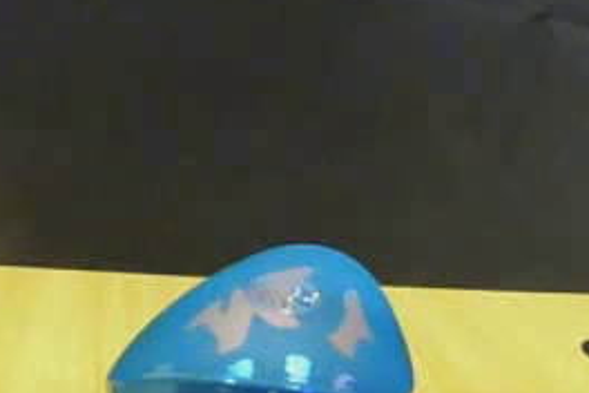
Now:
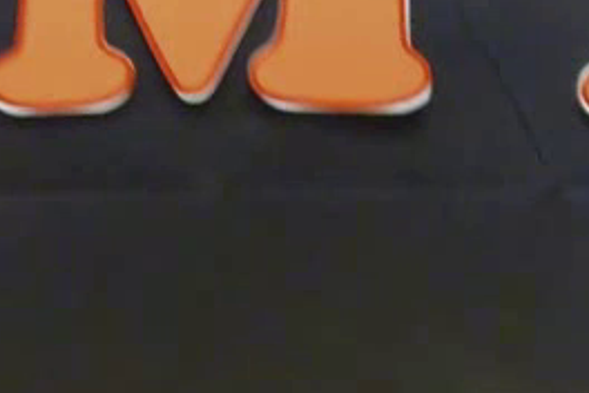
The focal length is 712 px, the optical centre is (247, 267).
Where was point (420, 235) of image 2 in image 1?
[387, 36]
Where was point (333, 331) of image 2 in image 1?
[272, 137]
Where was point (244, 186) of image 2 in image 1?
out of view
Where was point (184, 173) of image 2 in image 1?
out of view
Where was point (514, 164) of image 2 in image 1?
out of view
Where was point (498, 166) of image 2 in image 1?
out of view
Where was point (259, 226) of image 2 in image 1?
out of view
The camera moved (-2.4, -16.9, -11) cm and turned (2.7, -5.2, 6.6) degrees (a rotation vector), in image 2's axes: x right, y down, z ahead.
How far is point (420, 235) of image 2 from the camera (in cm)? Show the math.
Same point in image 1: (387, 36)
Lens distortion: too large to triangulate
Depth ≈ 65.7 cm
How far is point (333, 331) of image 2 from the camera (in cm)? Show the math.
Same point in image 1: (272, 137)
Lens distortion: too large to triangulate
Depth ≈ 68.6 cm
